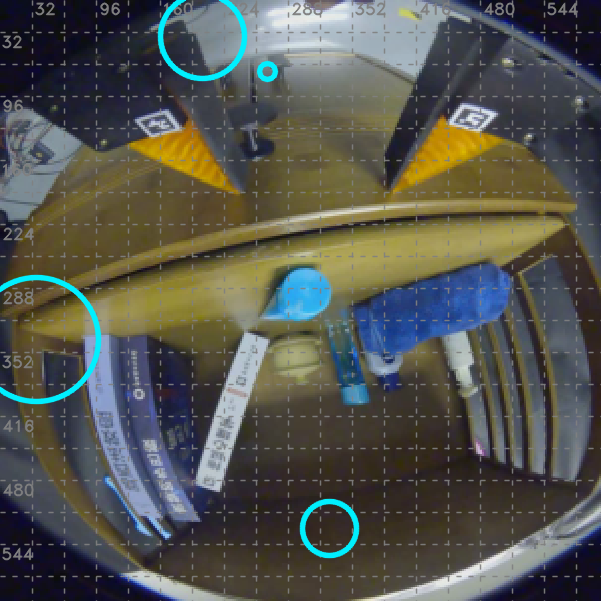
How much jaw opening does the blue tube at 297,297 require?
Approximately 32mm

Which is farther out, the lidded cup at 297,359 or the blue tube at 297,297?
The lidded cup

